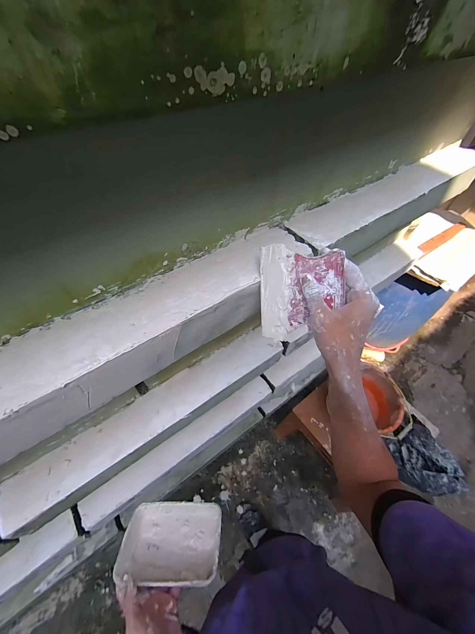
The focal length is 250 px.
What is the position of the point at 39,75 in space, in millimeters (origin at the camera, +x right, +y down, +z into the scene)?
(-86, -104, 106)

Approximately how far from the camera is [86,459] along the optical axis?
0.458 m

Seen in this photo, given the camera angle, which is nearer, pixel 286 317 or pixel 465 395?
pixel 286 317

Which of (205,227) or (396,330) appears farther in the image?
(396,330)

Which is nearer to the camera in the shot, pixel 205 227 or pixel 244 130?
pixel 244 130

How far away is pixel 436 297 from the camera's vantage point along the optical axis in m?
1.274

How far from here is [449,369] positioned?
177.5cm

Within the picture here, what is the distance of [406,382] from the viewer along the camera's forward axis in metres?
1.708

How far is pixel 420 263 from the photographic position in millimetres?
1168

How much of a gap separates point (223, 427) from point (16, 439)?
581 mm

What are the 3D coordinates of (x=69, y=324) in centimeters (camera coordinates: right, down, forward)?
(-20.0, 0.9, 29.6)

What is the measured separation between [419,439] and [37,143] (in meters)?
1.244

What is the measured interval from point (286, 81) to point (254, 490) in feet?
5.074

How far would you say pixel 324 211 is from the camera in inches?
17.81

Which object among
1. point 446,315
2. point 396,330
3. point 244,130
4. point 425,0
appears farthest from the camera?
point 446,315

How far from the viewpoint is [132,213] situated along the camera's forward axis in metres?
0.281

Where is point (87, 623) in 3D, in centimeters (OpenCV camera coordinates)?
(-59.4, 121.3, 99.5)

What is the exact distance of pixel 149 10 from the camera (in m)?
0.112

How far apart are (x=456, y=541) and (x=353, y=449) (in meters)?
0.123

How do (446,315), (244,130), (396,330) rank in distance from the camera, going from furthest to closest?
(446,315) > (396,330) > (244,130)

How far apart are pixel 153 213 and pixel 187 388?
1.221 feet

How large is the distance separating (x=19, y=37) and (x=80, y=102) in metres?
0.025

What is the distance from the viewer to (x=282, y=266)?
32.9 cm
